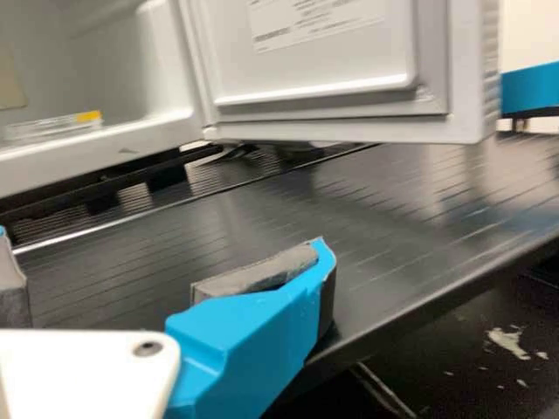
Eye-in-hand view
Point [391, 104] from the smooth plastic chamber sill at [88, 148], distance? Give it in millimeters.
Answer: Straight line: 297 mm.
Work out how far point [60, 99] is from point [127, 295]. Give it in millimeters.
Answer: Straight line: 521 mm.
distance camera the smooth plastic chamber sill at [88, 148]
Give it in millimeters.
Answer: I'd estimate 399 mm.
